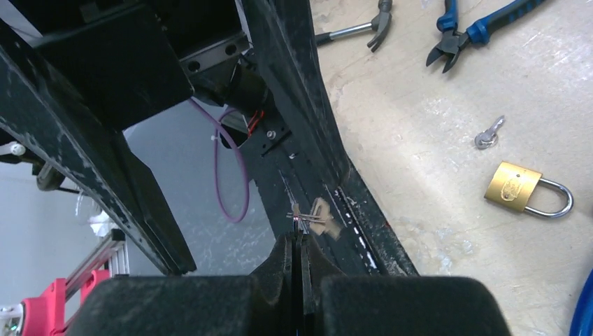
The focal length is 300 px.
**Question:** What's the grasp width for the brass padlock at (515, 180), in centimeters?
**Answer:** 3.3cm

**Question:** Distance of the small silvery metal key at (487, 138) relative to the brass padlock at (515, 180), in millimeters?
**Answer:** 47mm

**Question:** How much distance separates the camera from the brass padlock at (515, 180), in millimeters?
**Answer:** 256mm

